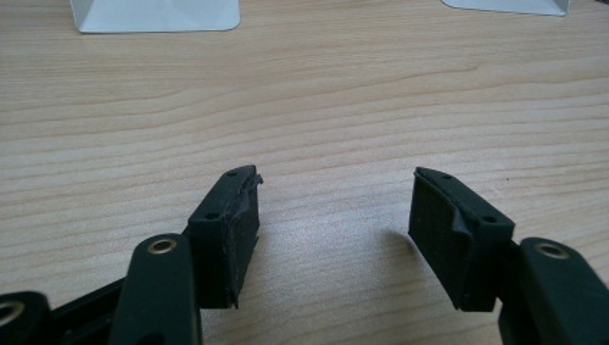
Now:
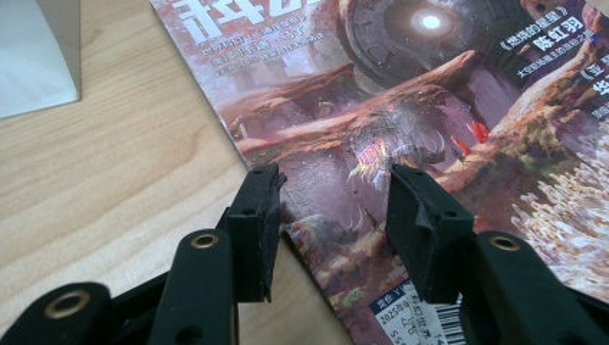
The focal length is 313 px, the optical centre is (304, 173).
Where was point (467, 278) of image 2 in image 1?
on the gripper
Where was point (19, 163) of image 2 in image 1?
[545, 36]
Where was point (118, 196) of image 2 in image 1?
out of view
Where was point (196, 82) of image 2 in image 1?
out of view
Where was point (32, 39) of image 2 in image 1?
out of view
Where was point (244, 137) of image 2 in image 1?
out of view
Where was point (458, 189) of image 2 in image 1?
out of view
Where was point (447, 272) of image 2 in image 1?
on the gripper
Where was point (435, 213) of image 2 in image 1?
on the gripper
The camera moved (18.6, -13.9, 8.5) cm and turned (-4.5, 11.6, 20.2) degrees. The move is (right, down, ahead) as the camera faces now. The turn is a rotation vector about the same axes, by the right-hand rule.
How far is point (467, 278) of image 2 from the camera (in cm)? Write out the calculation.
Same point in image 1: it moves with the camera, so can't triangulate
Depth: about 7.0 cm
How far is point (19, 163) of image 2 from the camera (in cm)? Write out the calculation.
Same point in image 1: (545, 36)
Lens distortion: small
With the camera's turn undone = (545, 36) rotated by (4.5, -11.6, -20.2) degrees = (407, -38)
Shift in x = 407 - 19 = 388 px
Pixels from centre = 407 - 304 = 103 px
Depth = (focal length * move right - pixels from centre * move ahead) / shift = (313 * 18.6 - 103 * 8.5) / 388 = (5821.8 - 875.5) / 388 = 4946.3 / 388 = 12.7 cm
